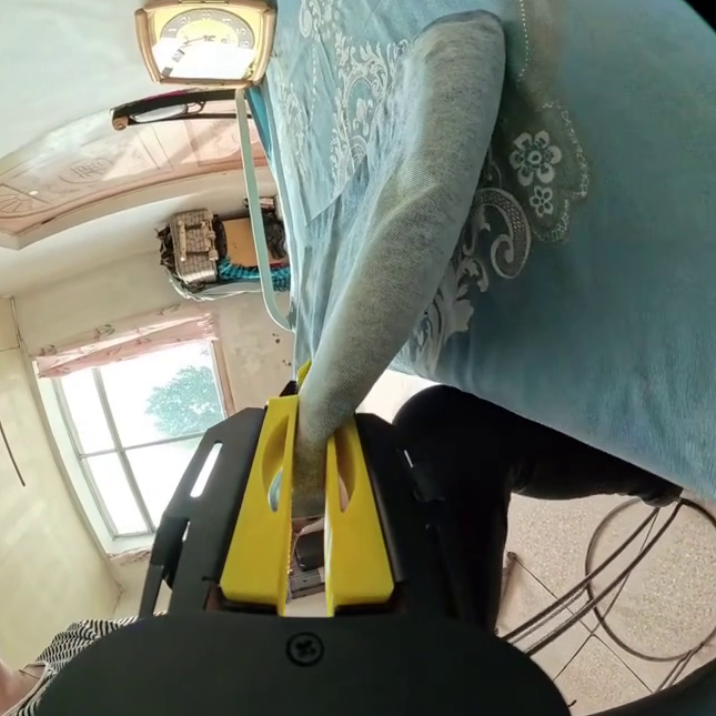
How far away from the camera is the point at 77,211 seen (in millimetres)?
1468

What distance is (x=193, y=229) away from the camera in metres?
2.043

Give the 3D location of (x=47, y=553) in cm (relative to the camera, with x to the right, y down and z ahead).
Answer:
(-319.6, 192.6, 170.1)

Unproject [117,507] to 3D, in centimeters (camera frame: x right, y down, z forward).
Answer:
(-319.2, 192.3, 299.2)

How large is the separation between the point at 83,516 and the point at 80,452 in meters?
0.859

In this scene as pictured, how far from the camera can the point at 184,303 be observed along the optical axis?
2792mm

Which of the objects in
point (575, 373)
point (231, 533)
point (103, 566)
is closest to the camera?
point (231, 533)

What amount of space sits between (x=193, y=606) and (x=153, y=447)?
399.9 centimetres

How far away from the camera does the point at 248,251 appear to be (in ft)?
7.683

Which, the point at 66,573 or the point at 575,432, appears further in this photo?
the point at 66,573

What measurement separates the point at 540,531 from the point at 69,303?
402.4 centimetres

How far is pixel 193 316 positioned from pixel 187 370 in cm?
63.2

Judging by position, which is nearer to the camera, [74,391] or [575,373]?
[575,373]

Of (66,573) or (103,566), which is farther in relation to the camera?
(103,566)

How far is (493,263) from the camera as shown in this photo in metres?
0.226

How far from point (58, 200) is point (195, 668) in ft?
7.991

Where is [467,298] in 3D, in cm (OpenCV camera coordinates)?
(9.3, -5.2, 25.8)

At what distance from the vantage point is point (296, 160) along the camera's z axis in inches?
26.89

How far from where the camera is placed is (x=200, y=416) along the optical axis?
3.214 metres

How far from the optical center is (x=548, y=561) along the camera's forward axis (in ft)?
2.497

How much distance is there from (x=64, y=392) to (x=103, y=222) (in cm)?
232.2

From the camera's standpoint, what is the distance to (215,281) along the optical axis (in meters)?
2.398

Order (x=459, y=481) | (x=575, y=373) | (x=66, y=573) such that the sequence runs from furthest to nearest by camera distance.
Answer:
(x=66, y=573)
(x=459, y=481)
(x=575, y=373)
